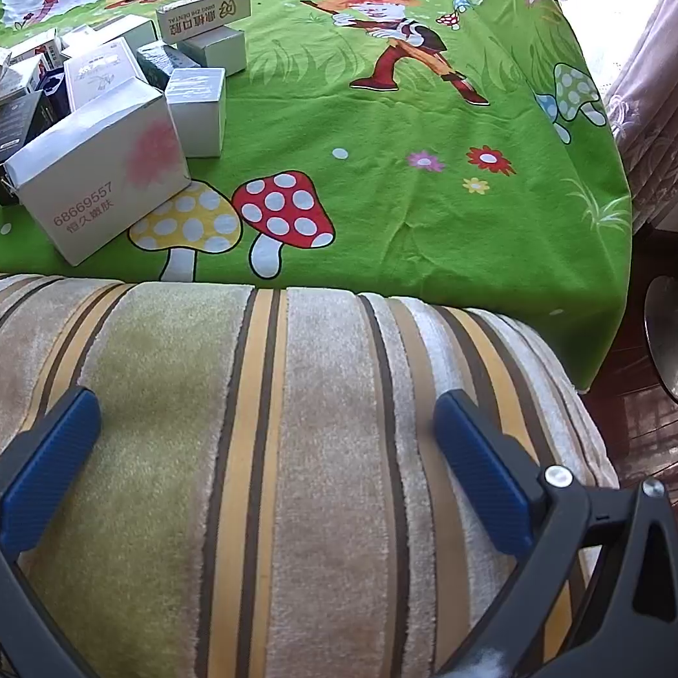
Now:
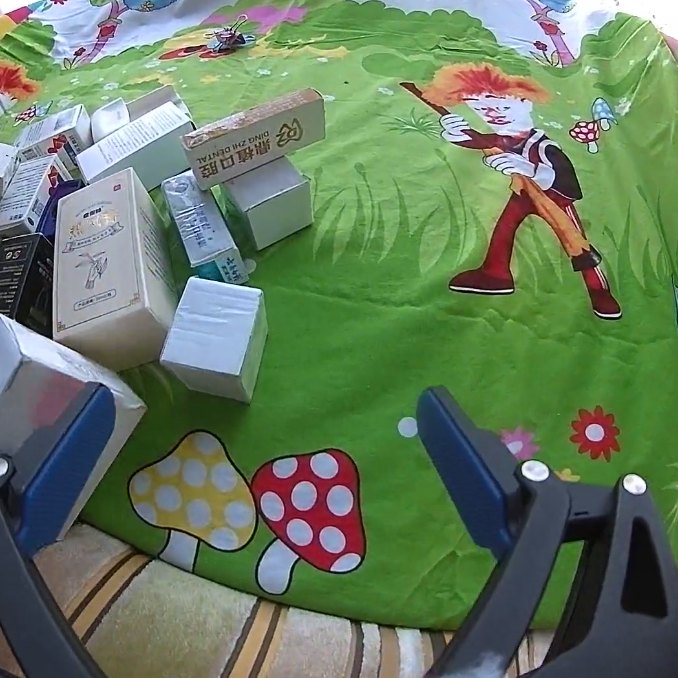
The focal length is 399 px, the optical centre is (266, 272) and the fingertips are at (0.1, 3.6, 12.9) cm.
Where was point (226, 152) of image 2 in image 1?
[187, 17]
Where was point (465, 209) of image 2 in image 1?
[354, 54]
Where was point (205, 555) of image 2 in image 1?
[202, 261]
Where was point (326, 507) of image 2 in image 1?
[294, 205]
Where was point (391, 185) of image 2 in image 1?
[299, 47]
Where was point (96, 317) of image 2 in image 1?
[110, 97]
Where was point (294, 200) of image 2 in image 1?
[235, 44]
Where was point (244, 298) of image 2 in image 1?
[215, 71]
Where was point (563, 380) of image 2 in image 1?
[450, 131]
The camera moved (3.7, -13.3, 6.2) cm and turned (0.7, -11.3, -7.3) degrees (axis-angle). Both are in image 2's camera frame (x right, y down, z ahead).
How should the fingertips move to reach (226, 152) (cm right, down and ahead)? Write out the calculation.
Same point in image 1: (187, 17)
Lens distortion: too large to triangulate
Estimated depth ≈ 20.1 cm
Right of the camera ≈ -2.1 cm
Down from the camera ≈ -6.3 cm
Offset = (right, down, depth) - fingertips = (-2.1, -6.3, 20.1) - (0.1, 3.6, 12.9) = (-2.2, -9.9, 7.2) cm
Would closing now pinch that exact spot? no
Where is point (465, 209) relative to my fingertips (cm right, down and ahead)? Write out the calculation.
Same point in image 1: (354, 54)
Lens distortion: too large to triangulate
Estimated depth ≈ 22.3 cm
Right of the camera ≈ 12.3 cm
Down from the camera ≈ -3.9 cm
Offset = (right, down, depth) - fingertips = (12.3, -3.9, 22.3) - (0.1, 3.6, 12.9) = (12.2, -7.5, 9.4) cm
Would closing now pinch that exact spot? no
